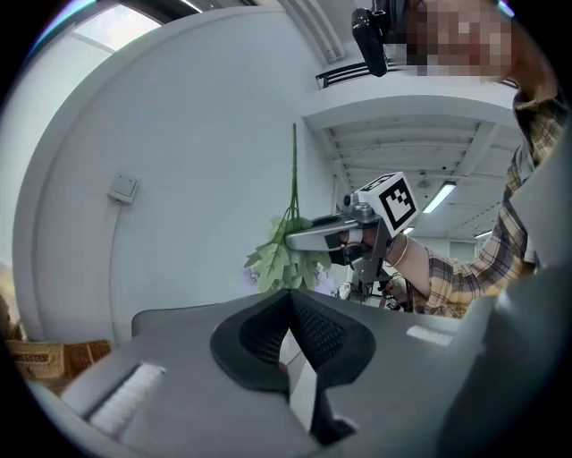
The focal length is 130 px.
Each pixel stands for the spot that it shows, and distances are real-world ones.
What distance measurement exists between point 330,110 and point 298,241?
1.36 meters

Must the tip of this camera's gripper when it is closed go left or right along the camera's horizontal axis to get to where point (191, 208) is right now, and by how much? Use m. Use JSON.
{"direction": "left", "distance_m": 0.356}

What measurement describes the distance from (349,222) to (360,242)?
0.04 metres

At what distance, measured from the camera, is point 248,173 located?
64.2 cm

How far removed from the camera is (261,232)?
2.445 feet

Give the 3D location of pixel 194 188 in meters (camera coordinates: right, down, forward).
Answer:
(-0.343, -0.139, 0.435)

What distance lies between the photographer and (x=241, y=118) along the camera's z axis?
0.57 m

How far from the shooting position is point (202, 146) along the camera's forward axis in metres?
0.44

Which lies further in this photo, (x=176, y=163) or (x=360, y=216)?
(x=176, y=163)

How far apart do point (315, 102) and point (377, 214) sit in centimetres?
151.7

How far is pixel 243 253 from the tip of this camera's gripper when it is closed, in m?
0.58

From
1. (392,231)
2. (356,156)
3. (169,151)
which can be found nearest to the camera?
(392,231)

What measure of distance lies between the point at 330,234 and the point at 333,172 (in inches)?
80.14

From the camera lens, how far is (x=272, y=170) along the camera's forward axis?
790 mm

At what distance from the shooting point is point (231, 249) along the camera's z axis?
0.58m

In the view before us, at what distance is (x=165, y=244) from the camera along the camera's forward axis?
36.0 centimetres

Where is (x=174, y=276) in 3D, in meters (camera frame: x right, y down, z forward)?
(-0.398, 0.183, 0.381)

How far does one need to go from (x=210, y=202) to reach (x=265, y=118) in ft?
2.08

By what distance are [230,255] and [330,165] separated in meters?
1.77

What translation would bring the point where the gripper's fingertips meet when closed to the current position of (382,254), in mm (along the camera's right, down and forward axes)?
(136, -10, 66)

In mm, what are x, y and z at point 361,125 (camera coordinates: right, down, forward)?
(859, -1151, 1226)

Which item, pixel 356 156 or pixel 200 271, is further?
pixel 356 156

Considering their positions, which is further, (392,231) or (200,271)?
(200,271)

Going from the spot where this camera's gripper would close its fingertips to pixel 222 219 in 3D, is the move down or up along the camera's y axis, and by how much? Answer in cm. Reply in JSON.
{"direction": "up", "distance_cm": 7.9}

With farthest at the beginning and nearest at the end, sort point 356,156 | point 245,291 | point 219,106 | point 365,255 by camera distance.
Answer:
point 356,156 > point 245,291 > point 219,106 > point 365,255

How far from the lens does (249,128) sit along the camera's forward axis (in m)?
0.62

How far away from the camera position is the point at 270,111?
729mm
